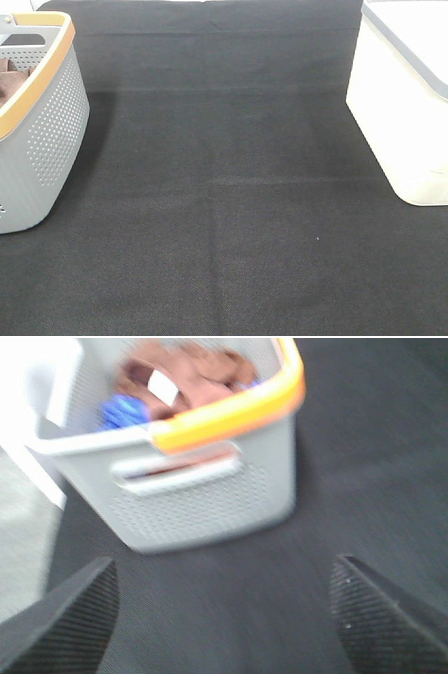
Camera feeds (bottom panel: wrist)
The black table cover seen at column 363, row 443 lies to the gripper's right.
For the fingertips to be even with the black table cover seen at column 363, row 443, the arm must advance 38 centimetres.
